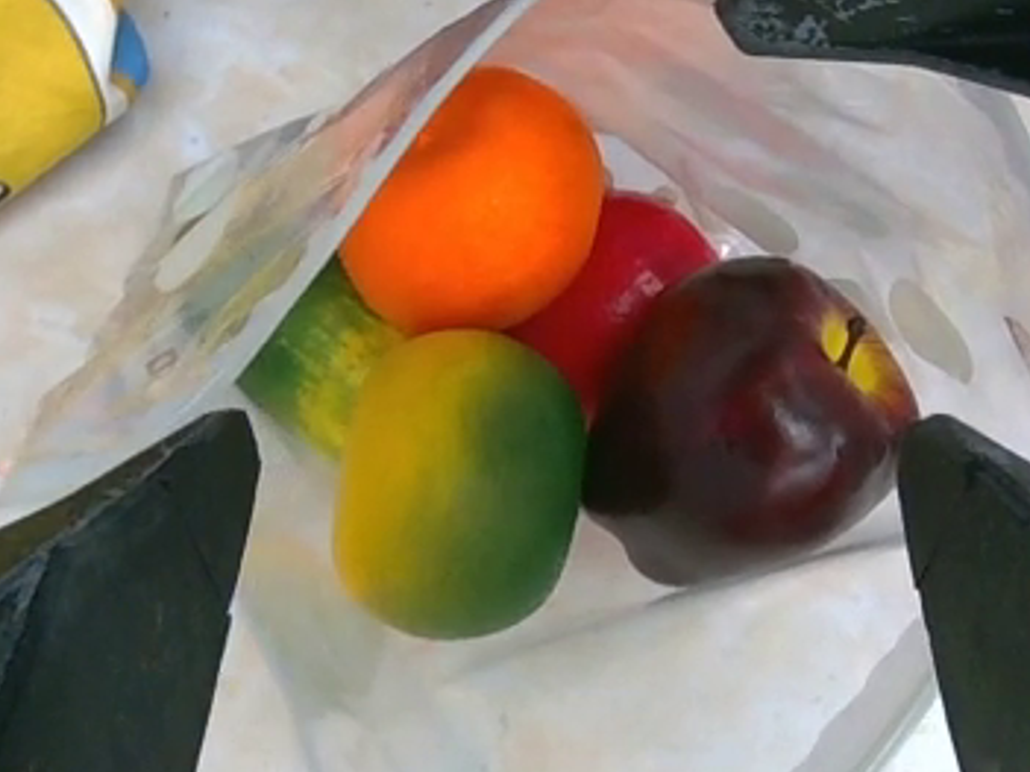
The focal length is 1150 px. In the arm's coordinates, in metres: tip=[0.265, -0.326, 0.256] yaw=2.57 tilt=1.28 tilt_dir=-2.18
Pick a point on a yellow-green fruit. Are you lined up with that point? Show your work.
Yellow-green fruit: pixel (459, 479)
Where the gripper would land if lowered vertically: (522, 605)
Gap right in the picture ≈ -0.016 m
Gap up in the picture ≈ 0.025 m
Picture right, in the arm's axes = (cos(yaw), sin(yaw)) = (cos(2.57), sin(2.57)) = (-0.841, 0.541)
Picture up, in the arm's axes = (-sin(yaw), cos(yaw)) = (-0.541, -0.841)
Move = gap right × picture right + gap up × picture up = -0.016 × (-0.841, 0.541) + 0.025 × (-0.541, -0.841) = (0.000, -0.030) m
Goal = tip + move = (0.265, -0.326) + (0.000, -0.030) = (0.265, -0.356) m
Distance to move = √(0.000² + (-0.030)²) = 0.030 m
Lined up (within 0.02 m)? 0.030 ≥ 0.02, so no
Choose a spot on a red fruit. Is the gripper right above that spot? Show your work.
Red fruit: pixel (617, 283)
Where the gripper would land if lowered vertically: (522, 605)
Gap right in the picture ≈ 0.023 m
Gap up in the picture ≈ 0.083 m
Picture right, in the arm's axes = (cos(yaw), sin(yaw)) = (cos(2.57), sin(2.57)) = (-0.841, 0.541)
Picture up, in the arm's axes = (-sin(yaw), cos(yaw)) = (-0.541, -0.841)
Move = gap right × picture right + gap up × picture up = 0.023 × (-0.841, 0.541) + 0.083 × (-0.541, -0.841) = (-0.064, -0.057) m
Goal = tip + move = (0.265, -0.326) + (-0.064, -0.057) = (0.201, -0.383) m
Distance to move = √((-0.064)² + (-0.057)²) = 0.086 m
Lined up (within 0.02 m)? 0.086 ≥ 0.02, so no
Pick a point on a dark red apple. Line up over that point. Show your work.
Dark red apple: pixel (743, 415)
Where the gripper would land if lowered vertically: (522, 605)
Gap right in the picture ≈ 0.046 m
Gap up in the picture ≈ 0.037 m
Picture right, in the arm's axes = (cos(yaw), sin(yaw)) = (cos(2.57), sin(2.57)) = (-0.841, 0.541)
Picture up, in the arm's axes = (-sin(yaw), cos(yaw)) = (-0.541, -0.841)
Move = gap right × picture right + gap up × picture up = 0.046 × (-0.841, 0.541) + 0.037 × (-0.541, -0.841) = (-0.059, -0.006) m
Goal = tip + move = (0.265, -0.326) + (-0.059, -0.006) = (0.206, -0.332) m
Distance to move = √((-0.059)² + (-0.006)²) = 0.059 m
Already lined up (within 0.02 m)? 0.059 ≥ 0.02, so no
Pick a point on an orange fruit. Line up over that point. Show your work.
Orange fruit: pixel (476, 195)
Where the gripper would land if lowered vertically: (522, 605)
Gap right in the picture ≈ -0.015 m
Gap up in the picture ≈ 0.092 m
Picture right, in the arm's axes = (cos(yaw), sin(yaw)) = (cos(2.57), sin(2.57)) = (-0.841, 0.541)
Picture up, in the arm's axes = (-sin(yaw), cos(yaw)) = (-0.541, -0.841)
Move = gap right × picture right + gap up × picture up = -0.015 × (-0.841, 0.541) + 0.092 × (-0.541, -0.841) = (-0.037, -0.085) m
Goal = tip + move = (0.265, -0.326) + (-0.037, -0.085) = (0.228, -0.411) m
Distance to move = √((-0.037)² + (-0.085)²) = 0.093 m
Already lined up (within 0.02 m)? 0.093 ≥ 0.02, so no
